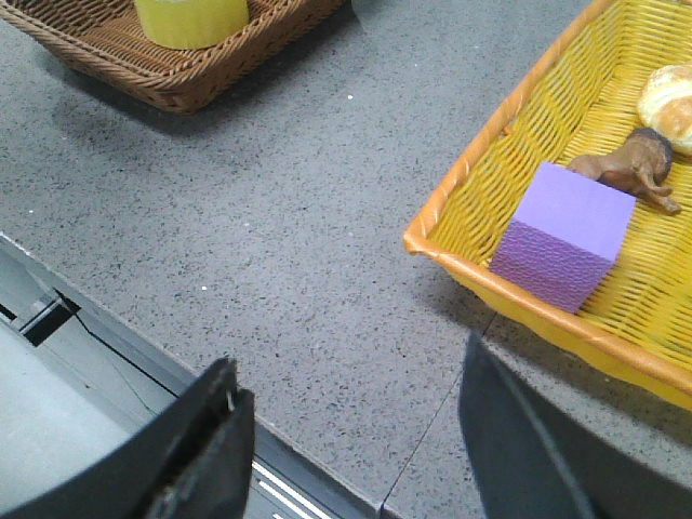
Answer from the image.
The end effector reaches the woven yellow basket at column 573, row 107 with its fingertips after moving 0.19 metres right, 0.02 metres up and 0.37 metres forward.
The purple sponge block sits 0.30 metres from the camera.
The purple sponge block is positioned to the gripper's right.
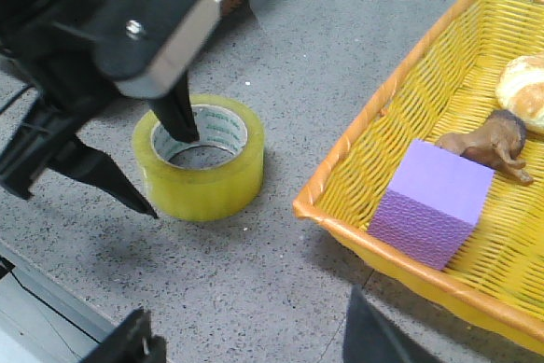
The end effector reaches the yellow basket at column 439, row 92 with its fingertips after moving 0.19 metres right, 0.02 metres up and 0.37 metres forward.
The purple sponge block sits 0.30 metres from the camera.
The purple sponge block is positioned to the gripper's right.
